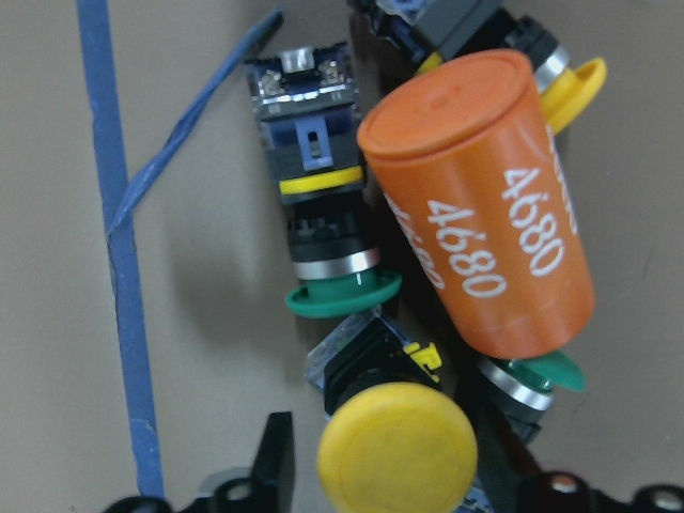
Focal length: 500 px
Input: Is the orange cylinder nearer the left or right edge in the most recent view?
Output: right
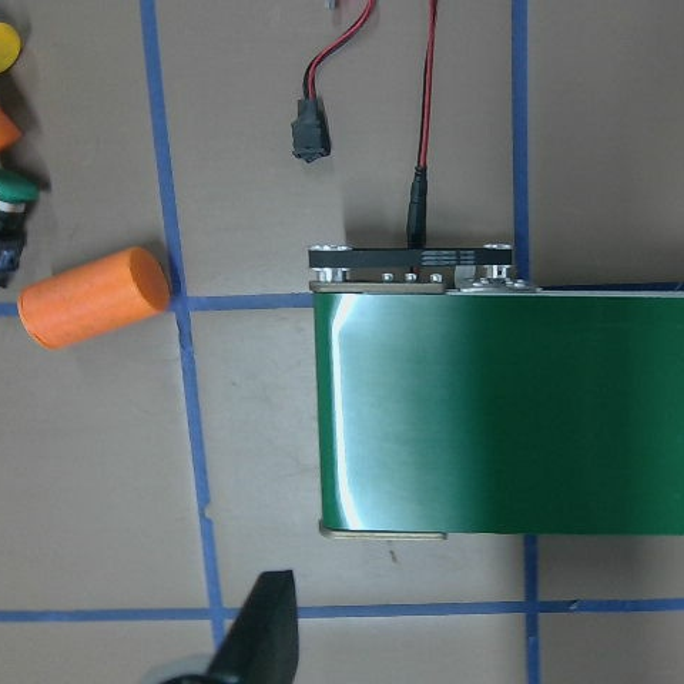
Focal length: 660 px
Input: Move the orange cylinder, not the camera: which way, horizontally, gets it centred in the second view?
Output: right
